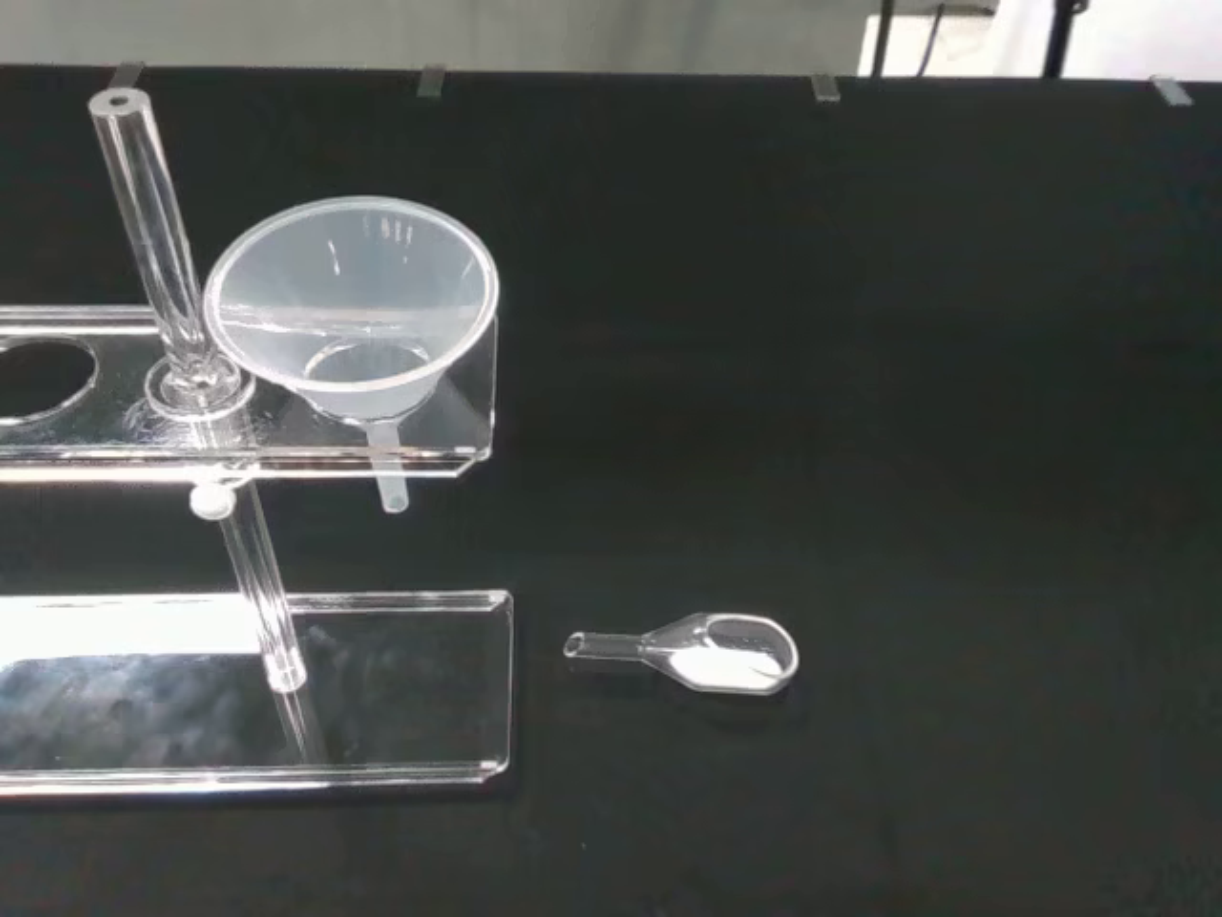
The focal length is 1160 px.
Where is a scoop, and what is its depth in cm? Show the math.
Location: (711, 656)
Opposite edges: (566, 643), (798, 658)
Size in the image = √((798 - 566)² + (658 - 643)²) = 232 px
Actual size ≈ 10.7 cm
Depth = focal length · actual size / size in the image = 1160 · 10.7 / 232 = 53.5 cm
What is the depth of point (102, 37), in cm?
140.6
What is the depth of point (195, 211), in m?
0.791
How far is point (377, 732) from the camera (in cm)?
51.1
